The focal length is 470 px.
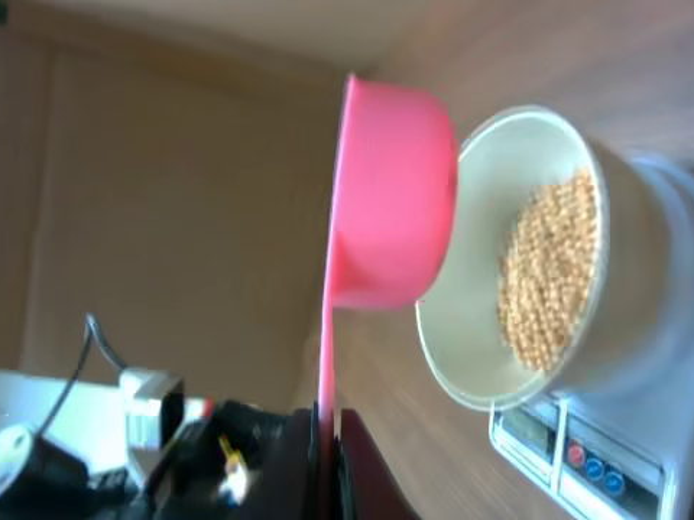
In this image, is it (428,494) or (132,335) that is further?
(132,335)

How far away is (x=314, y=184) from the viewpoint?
1.041 meters

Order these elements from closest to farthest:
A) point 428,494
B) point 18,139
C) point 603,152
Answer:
point 603,152, point 428,494, point 18,139

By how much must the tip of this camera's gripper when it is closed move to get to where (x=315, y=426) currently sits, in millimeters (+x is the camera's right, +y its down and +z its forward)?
(-1, -6, -13)

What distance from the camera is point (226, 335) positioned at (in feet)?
3.465

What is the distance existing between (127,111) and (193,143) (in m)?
0.145

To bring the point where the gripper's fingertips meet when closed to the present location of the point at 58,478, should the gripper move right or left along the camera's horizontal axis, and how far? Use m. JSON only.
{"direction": "left", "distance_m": 0.199}

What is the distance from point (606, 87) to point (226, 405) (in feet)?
1.259

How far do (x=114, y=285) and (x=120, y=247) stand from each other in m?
0.084

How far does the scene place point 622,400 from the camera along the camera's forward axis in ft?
0.861

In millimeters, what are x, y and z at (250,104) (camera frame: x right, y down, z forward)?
(-206, -332, 992)

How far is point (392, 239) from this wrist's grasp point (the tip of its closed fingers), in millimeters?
44

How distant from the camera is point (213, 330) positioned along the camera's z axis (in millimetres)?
1049

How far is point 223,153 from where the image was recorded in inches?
39.25

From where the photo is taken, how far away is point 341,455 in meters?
0.072

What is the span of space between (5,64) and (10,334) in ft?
1.846

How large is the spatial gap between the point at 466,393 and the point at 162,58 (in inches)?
37.31

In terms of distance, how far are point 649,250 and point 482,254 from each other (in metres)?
0.138

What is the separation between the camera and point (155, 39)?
0.941 m

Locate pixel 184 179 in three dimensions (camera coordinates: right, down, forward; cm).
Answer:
(-34.9, -17.2, 99.1)

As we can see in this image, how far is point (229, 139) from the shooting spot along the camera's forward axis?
995mm

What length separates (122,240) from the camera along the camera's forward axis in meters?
0.987

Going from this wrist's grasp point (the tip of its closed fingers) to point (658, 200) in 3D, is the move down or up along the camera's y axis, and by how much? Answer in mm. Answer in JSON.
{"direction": "up", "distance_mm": 64}

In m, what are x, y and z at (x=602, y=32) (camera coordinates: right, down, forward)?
(0.189, -0.169, 0.353)

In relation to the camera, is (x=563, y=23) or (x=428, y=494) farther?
(x=428, y=494)

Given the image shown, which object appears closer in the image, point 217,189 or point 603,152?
point 603,152

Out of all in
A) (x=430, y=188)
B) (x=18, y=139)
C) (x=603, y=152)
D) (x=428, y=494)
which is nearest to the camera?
(x=430, y=188)
